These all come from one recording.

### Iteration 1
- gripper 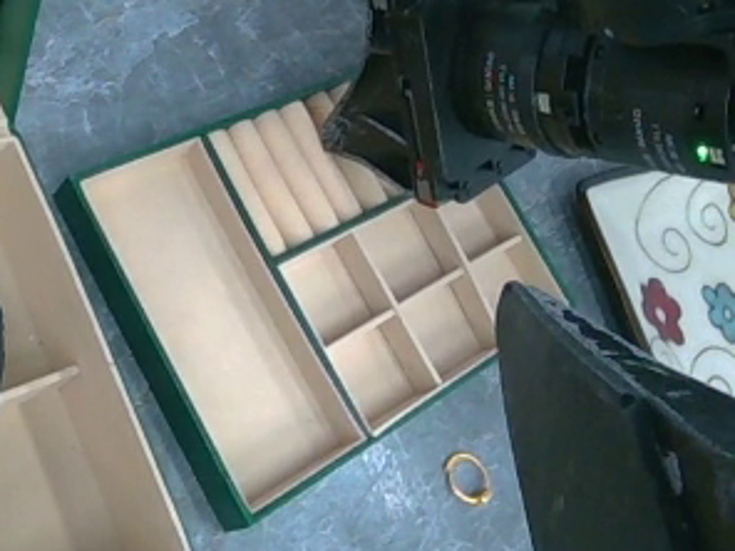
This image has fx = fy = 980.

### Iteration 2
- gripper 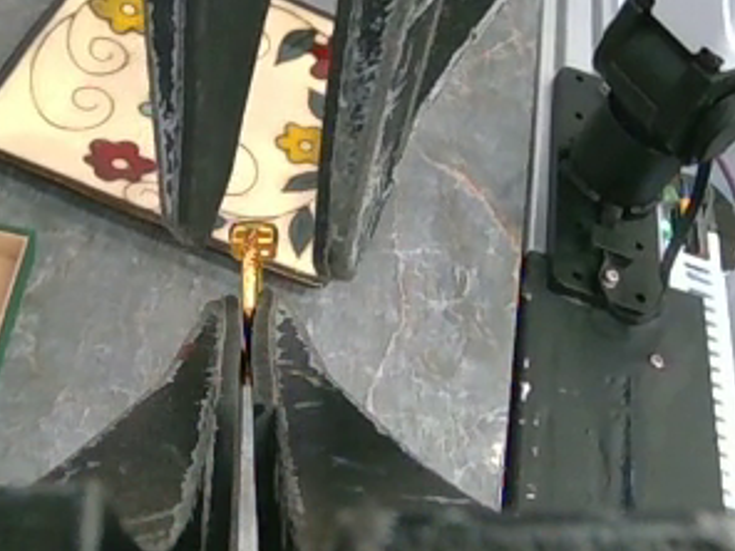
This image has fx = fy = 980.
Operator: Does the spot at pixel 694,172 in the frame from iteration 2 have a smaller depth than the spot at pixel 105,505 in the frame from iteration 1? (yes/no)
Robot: no
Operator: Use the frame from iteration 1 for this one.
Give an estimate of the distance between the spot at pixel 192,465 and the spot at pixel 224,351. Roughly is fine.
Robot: 5cm
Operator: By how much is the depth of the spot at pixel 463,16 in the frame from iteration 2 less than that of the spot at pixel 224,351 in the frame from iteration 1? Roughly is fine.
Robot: 26cm
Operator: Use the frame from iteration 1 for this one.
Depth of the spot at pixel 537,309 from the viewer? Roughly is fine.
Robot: 14cm
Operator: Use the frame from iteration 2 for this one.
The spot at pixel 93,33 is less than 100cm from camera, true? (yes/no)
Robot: yes
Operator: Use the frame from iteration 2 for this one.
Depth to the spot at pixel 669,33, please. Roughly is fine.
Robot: 52cm
